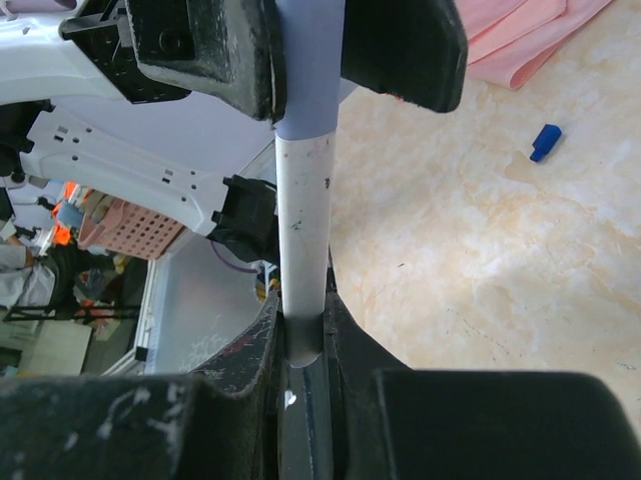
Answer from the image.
I'd like to know which is nearer the camera: pixel 581,344 or pixel 200,190. Answer: pixel 581,344
Judging by depth only, is pixel 98,330 nearer to the viewer than pixel 561,128? Write 1 for yes and 0 for no. Answer: 0
From this vantage point, how far off is pixel 119,346? Report lengths in inches. Number only. Answer: 125.3
Pixel 368,344 or pixel 82,137, farther from camera? Answer: pixel 82,137
